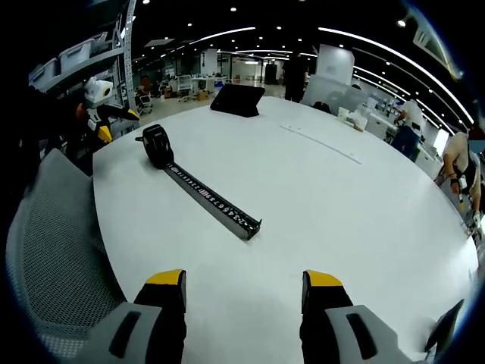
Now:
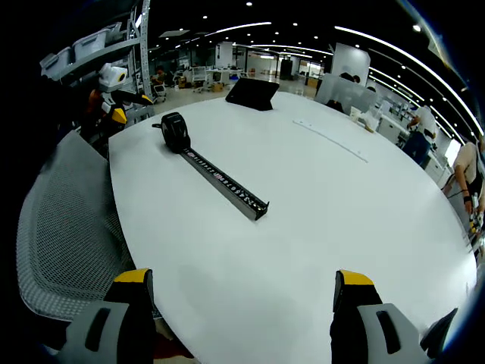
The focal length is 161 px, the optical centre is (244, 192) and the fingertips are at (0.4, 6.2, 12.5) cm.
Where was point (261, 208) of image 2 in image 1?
[253, 227]
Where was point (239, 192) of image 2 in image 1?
[227, 210]
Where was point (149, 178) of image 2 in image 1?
[132, 198]
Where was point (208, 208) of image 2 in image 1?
[195, 230]
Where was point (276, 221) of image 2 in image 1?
[269, 238]
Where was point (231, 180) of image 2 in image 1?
[218, 196]
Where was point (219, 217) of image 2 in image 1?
[207, 239]
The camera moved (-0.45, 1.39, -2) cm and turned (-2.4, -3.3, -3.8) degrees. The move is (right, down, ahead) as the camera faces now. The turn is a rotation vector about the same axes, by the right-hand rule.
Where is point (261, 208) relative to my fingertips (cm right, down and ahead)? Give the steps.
In image 1: (253, 227)
Lens distortion: small
Without the rotation = (253, 227) rotated by (2.4, 3.3, 3.8) degrees = (260, 221)
Shift in y = 221 - 208 = 13 px
Pixels from centre = 221 - 192 = 29 px
Depth = (focal length * move down - pixels from centre * move ahead) / shift = (161 * 1.39 - 29 * (-2)) / 13 = (223.79 - (-58)) / 13 = 281.79 / 13 = 21.7 cm
Right of the camera = (x - centre x) * depth / focal length = (261 - 244) * 21.7 / 161 = 2.3 cm
Down from the camera = (y - centre y) * depth / focal length = (208 - 192) * 21.7 / 161 = 2.2 cm
From the fingertips = (right, down, depth) - fingertips = (2.3, 2.2, 21.7) - (0.4, 6.2, 12.5) = (1.9, -4.0, 9.2) cm
Between the fingers? no
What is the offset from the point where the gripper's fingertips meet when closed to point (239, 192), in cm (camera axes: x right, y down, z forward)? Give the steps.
In image 1: (227, 210)
Lens distortion: small
Without the rotation = (227, 210) rotated by (2.4, 3.3, 3.8) degrees = (235, 202)
Shift in y = 202 - 192 = 10 px
Pixels from centre = 202 - 192 = 10 px
Depth = (focal length * move down - pixels from centre * move ahead) / shift = (161 * 1.39 - 10 * (-2)) / 10 = (223.79 - (-20)) / 10 = 243.79 / 10 = 24.4 cm
Right of the camera = (x - centre x) * depth / focal length = (239 - 244) * 24.4 / 161 = -0.8 cm
Down from the camera = (y - centre y) * depth / focal length = (192 - 192) * 24.4 / 161 = 0.0 cm
From the fingertips = (right, down, depth) - fingertips = (-0.8, 0.0, 24.4) - (0.4, 6.2, 12.5) = (-1.2, -6.2, 11.9) cm
Between the fingers? no
